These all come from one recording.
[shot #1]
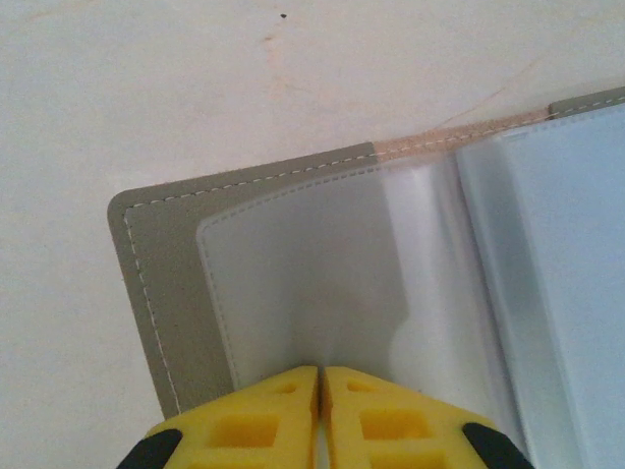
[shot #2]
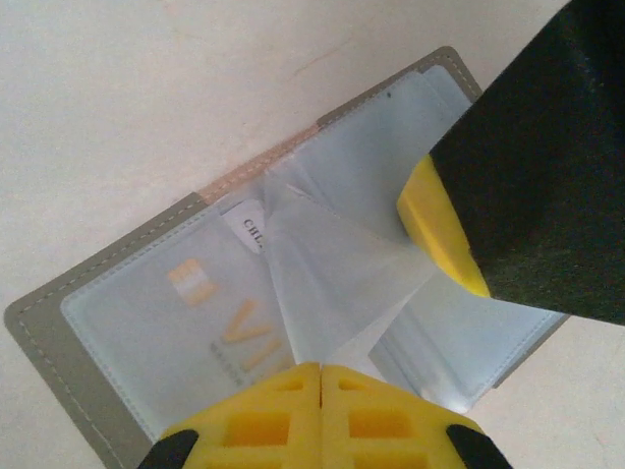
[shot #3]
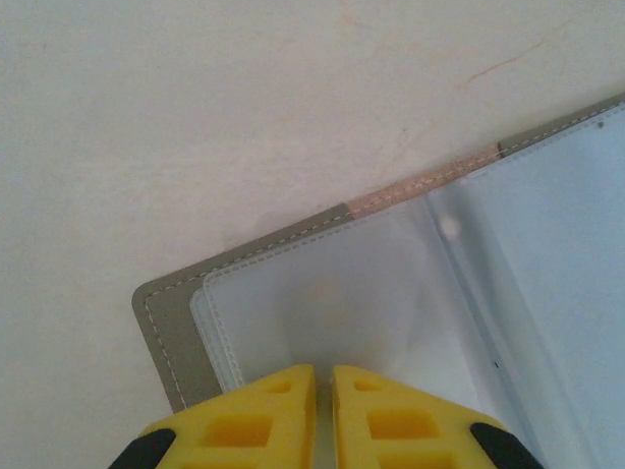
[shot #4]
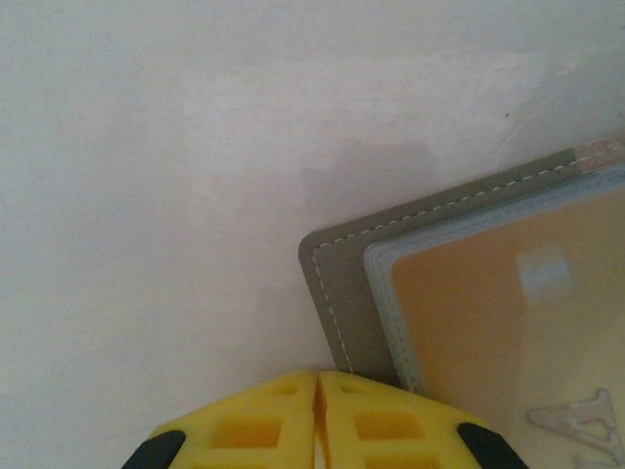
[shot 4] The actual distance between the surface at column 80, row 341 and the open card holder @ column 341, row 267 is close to 2.5 inches.
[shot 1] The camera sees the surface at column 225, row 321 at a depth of 3.5 inches.
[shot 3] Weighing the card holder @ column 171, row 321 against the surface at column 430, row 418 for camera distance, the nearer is the surface at column 430, row 418.
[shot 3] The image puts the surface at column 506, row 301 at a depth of 4.2 inches.
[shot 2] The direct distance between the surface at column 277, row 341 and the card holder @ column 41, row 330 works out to 2.5 inches.
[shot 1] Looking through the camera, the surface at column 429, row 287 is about 3.6 inches away.
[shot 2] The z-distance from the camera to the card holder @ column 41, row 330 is 4.2 inches.
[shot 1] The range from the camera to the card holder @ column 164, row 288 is 3.5 inches.
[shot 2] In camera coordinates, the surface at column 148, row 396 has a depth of 4.3 inches.
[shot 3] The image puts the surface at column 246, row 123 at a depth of 4.1 inches.
